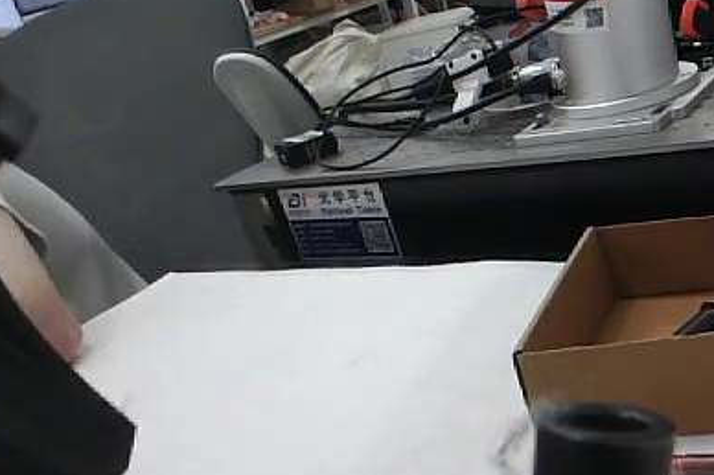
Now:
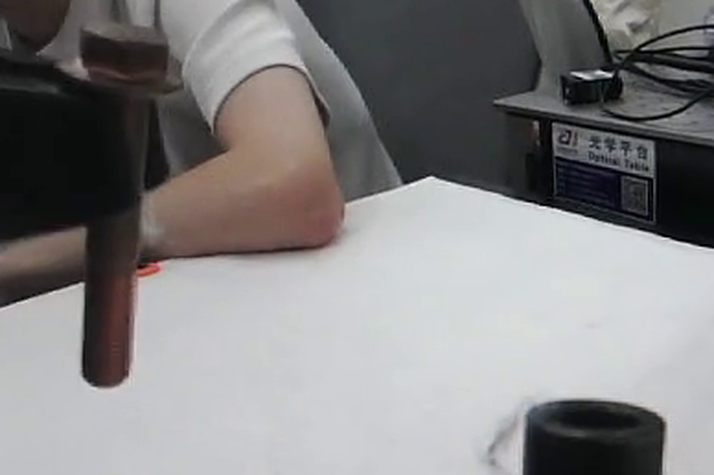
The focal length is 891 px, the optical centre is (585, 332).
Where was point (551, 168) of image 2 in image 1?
[290, 233]
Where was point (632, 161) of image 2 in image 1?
[363, 206]
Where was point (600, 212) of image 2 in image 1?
[348, 261]
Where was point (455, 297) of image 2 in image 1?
[215, 376]
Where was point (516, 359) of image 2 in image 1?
[284, 413]
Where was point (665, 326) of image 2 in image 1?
[419, 343]
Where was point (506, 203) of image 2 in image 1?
[251, 277]
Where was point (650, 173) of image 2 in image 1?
[383, 213]
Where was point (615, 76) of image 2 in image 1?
[326, 133]
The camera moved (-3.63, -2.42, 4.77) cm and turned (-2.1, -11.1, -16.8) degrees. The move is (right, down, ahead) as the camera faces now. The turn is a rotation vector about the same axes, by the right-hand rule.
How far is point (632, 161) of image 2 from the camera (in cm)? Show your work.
In image 1: (363, 206)
Lens distortion: small
Without the rotation = (363, 206) rotated by (2.1, 11.1, 16.8) degrees = (586, 143)
Disparity in x = 586 - 632 = -46 px
Pixels from centre = 586 - 585 = 1 px
Depth = (focal length · move right - pixels from centre · move ahead) / disparity = (891 · (-3.63) - 1 · 4.77) / (-46) = (-3234.33 - 4.77) / (-46) = -3239.1 / (-46) = 70.4 cm
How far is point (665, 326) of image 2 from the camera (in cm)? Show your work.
In image 1: (419, 343)
Lens distortion: small
Without the rotation = (419, 343) rotated by (2.1, 11.1, 16.8) degrees = (600, 288)
Disparity in x = 600 - 665 = -65 px
Pixels from centre = 600 - 585 = 15 px
Depth = (focal length · move right - pixels from centre · move ahead) / disparity = (891 · (-3.63) - 15 · 4.77) / (-65) = (-3234.33 - 71.55) / (-65) = -3305.88 / (-65) = 50.9 cm
